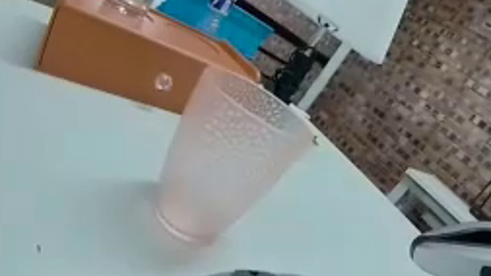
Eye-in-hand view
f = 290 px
### width of the pale pink plastic cup at <224, 156> (mm)? Just the number.
62

### Give me a length estimate for the pale pink plastic cup at <224, 156>. [mm] Just the number.
114

### How far away from the viewer does the white lamp at <342, 2> sit (mm)? Just the number.
377

### Which would the camera see as farther away: the orange box at <123, 53> or the pale pink plastic cup at <224, 156>?
orange box

### How distant is the pale pink plastic cup at <224, 156> from the white lamp at <342, 2> (mm)? Just the number.
327

